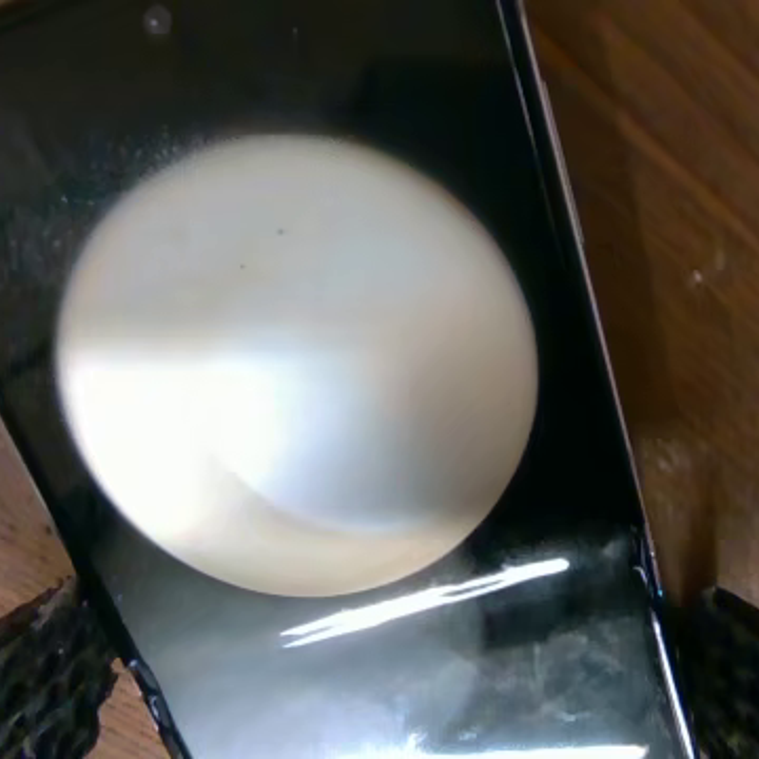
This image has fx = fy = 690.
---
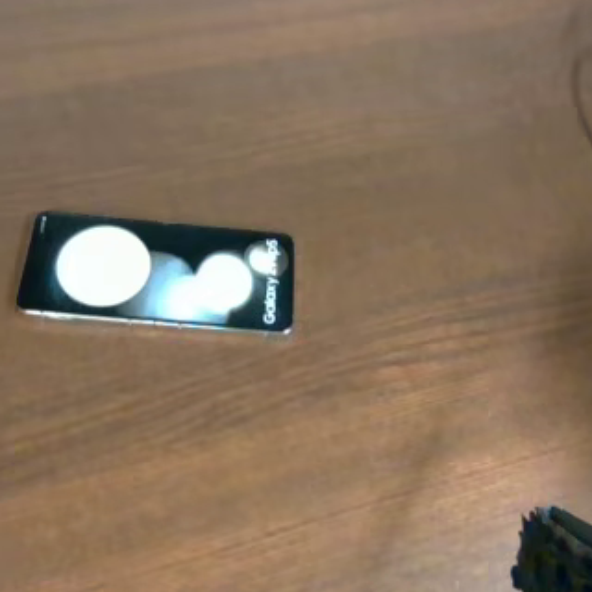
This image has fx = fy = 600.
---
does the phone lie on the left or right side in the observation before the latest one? right
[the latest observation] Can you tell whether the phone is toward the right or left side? left
